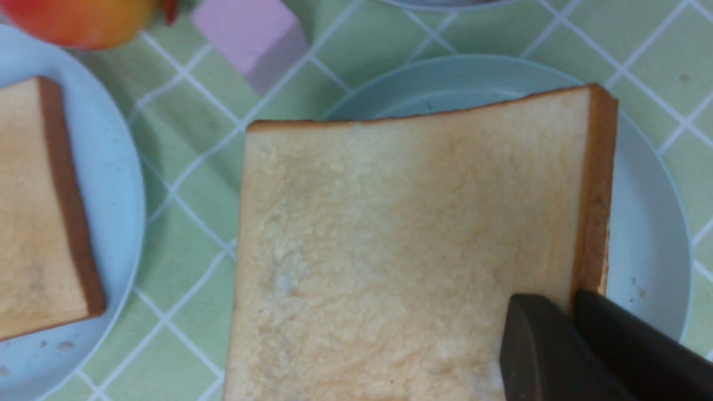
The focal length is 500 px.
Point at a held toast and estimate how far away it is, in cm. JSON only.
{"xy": [401, 250], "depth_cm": 13.5}
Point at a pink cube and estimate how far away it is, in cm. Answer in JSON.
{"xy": [250, 33], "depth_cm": 21.7}
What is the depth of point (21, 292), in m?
0.228
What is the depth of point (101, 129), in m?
0.244
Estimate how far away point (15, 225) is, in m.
0.230
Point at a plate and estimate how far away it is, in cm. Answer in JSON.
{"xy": [640, 223], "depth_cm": 22.9}
